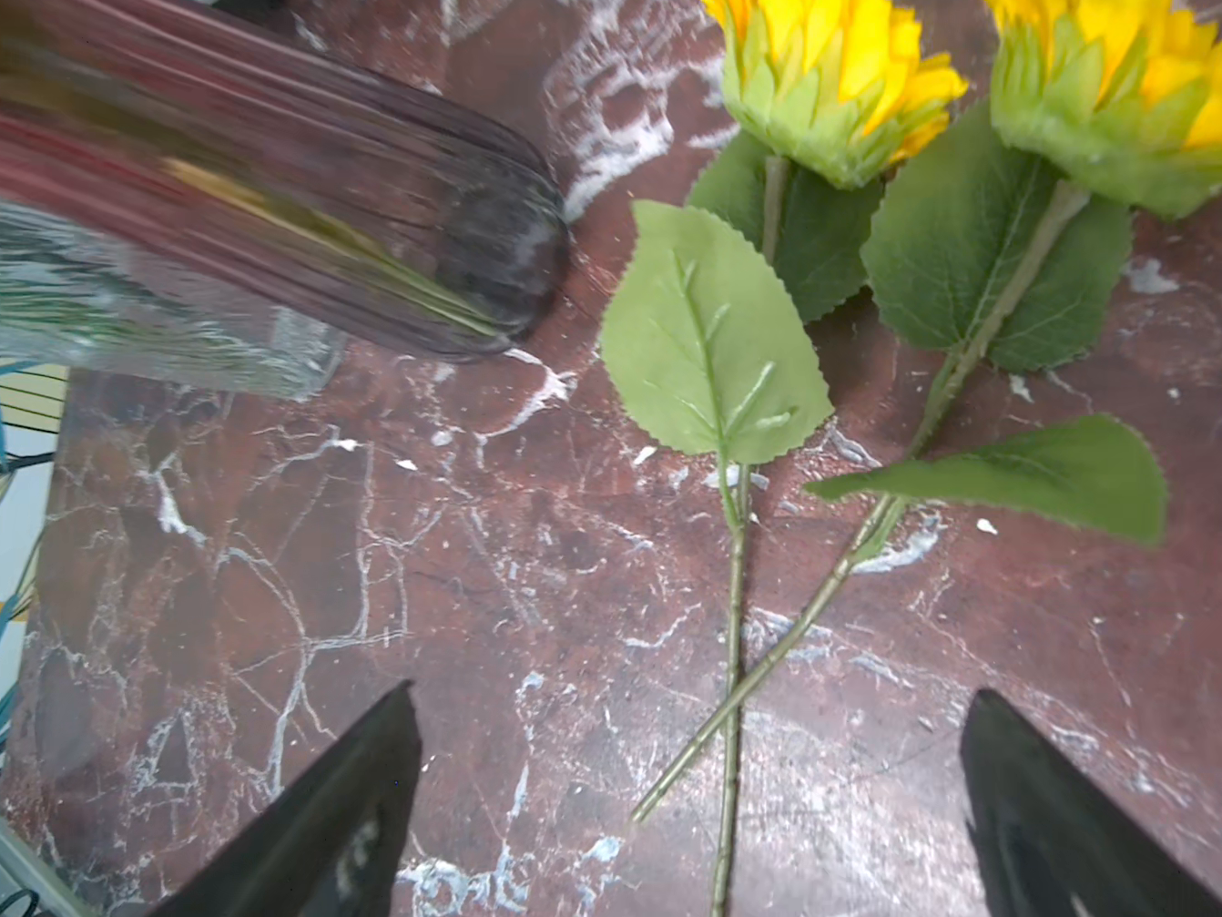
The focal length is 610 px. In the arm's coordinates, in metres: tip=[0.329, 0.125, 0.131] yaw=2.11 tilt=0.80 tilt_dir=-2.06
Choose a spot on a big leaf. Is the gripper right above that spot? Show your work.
Big leaf: pixel (824, 218)
Where the gripper would land: (861, 610)
Offset right in the image ≈ -0.003 m
Offset up in the image ≈ 0.120 m
Image right, in the arm's axes = (cos(yaw), sin(yaw)) = (cos(2.11), sin(2.11)) = (-0.513, 0.858)
Image up, in the arm's axes = (-sin(yaw), cos(yaw)) = (-0.858, -0.513)
Move = offset right × image right + offset up × image up = -0.003 × (-0.513, 0.858) + 0.120 × (-0.858, -0.513) = (-0.101, -0.064) m
New position = tip + move = (0.329, 0.125) + (-0.101, -0.064) = (0.228, 0.061) m
Length of the move = √((-0.101)² + (-0.064)²) = 0.120 m
Lined up (within 0.02 m)? 0.120 ≥ 0.02, so no
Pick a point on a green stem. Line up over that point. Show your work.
Green stem: pixel (1067, 203)
Where the gripper would land: (861, 610)
Offset right in the image ≈ 0.066 m
Offset up in the image ≈ 0.106 m
Image right, in the arm's axes = (cos(yaw), sin(yaw)) = (cos(2.11), sin(2.11)) = (-0.513, 0.858)
Image up, in the arm's axes = (-sin(yaw), cos(yaw)) = (-0.858, -0.513)
Move = offset right × image right + offset up × image up = 0.066 × (-0.513, 0.858) + 0.106 × (-0.858, -0.513) = (-0.125, 0.002) m
New position = tip + move = (0.329, 0.125) + (-0.125, 0.002) = (0.204, 0.127) m
Length of the move = √((-0.125)² + 0.002²) = 0.125 m
Lined up before the move (within 0.02 m)? 0.125 ≥ 0.02, so no
